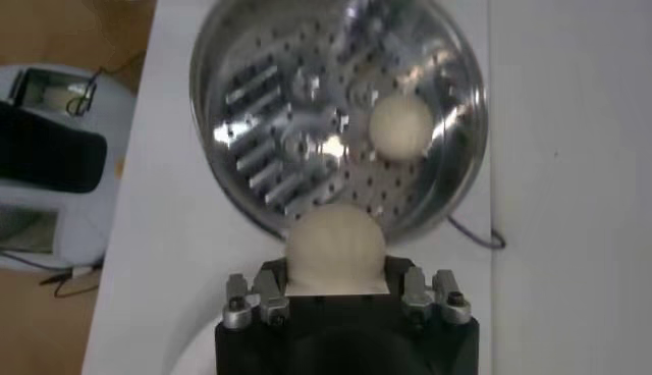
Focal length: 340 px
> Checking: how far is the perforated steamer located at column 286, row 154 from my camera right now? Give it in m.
It's about 0.371 m away.
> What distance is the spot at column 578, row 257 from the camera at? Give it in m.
I'd estimate 0.594 m.
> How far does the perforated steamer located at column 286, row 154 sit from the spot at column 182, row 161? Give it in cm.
They're about 20.6 cm apart.
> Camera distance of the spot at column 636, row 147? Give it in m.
Approximately 0.618 m.
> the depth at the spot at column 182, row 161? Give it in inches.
About 19.3 in from the camera.
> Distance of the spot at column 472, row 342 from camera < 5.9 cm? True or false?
False.
